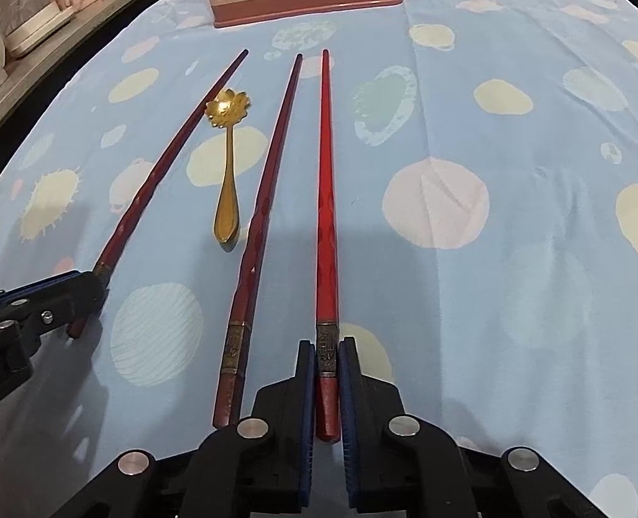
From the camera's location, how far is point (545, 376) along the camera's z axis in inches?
4.24

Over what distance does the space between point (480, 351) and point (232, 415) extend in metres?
0.086

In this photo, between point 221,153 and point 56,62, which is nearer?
point 221,153

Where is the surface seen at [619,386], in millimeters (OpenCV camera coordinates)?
(103, 44, 97)

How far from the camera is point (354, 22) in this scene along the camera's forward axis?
0.863ft

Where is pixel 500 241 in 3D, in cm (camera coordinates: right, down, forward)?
(7.1, -0.7, 13.8)

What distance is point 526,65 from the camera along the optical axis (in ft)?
0.647

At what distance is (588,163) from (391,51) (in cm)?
14.7

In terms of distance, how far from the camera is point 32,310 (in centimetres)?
10.4

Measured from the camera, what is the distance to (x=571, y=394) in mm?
102

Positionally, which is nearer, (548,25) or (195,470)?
(195,470)

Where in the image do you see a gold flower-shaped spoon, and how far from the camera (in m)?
(228, 163), 0.195 m

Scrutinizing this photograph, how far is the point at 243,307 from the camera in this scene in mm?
144

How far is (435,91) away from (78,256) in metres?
0.221

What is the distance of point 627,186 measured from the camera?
5.38 inches

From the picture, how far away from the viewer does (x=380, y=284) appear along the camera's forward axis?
140mm

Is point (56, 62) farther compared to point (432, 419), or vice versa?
point (56, 62)

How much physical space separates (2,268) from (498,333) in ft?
0.967

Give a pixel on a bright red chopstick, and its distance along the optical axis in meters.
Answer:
(326, 189), 0.167 meters
